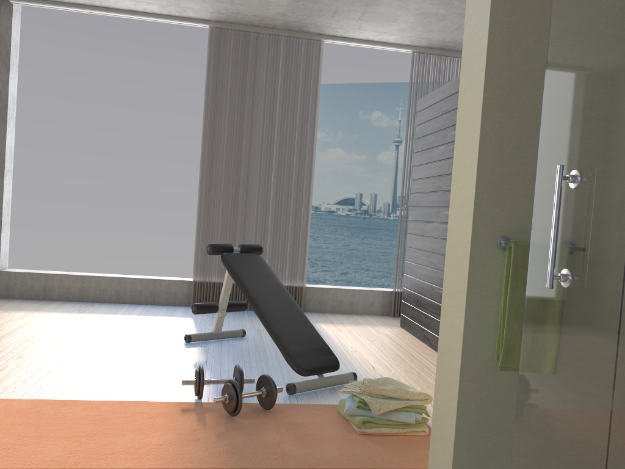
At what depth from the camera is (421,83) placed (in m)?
5.53

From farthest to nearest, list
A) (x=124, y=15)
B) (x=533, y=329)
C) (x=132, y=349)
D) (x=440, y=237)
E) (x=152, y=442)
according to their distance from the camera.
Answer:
(x=124, y=15) > (x=440, y=237) > (x=132, y=349) > (x=152, y=442) > (x=533, y=329)

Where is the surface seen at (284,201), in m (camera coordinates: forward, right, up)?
(5.38, -0.28, 0.33)

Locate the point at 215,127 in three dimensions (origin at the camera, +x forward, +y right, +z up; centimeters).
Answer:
(524, -94, 103)

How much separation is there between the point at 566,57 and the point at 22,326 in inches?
161

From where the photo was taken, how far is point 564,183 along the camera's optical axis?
135 centimetres

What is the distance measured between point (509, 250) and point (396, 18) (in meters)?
3.55

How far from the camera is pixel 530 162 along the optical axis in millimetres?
1806

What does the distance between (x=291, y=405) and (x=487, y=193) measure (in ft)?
5.28

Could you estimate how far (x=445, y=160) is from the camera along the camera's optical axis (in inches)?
169

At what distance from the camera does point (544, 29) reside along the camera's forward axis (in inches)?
70.5

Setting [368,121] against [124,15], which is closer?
[124,15]

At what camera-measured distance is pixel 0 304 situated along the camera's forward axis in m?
4.83

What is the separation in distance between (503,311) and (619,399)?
0.67 meters

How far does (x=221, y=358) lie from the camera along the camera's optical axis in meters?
3.62

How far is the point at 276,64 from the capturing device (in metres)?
5.30

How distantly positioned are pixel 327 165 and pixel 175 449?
34.6m

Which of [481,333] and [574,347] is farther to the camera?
[481,333]

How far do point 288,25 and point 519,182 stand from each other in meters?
3.88

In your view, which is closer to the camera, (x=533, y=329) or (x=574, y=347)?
(x=574, y=347)

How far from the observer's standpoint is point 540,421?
1383 millimetres

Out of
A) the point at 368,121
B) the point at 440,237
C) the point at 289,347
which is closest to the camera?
the point at 289,347

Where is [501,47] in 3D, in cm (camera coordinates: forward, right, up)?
(177, 62, 61)
